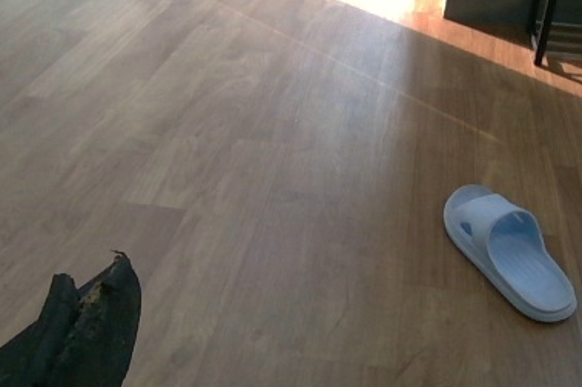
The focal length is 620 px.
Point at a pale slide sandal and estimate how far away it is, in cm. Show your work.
Pixel: (498, 234)
Edge pixels: (456, 190), (571, 312)
Apparent size = √((571 − 456)² + (312 − 190)²) = 168 px
Real size ≈ 23.7 cm
Depth = focal length × real size ÷ apparent size = 620 × 23.7 ÷ 168 = 87.5 cm
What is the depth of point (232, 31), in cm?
143.2
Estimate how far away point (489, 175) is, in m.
0.985
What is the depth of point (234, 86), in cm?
120.8
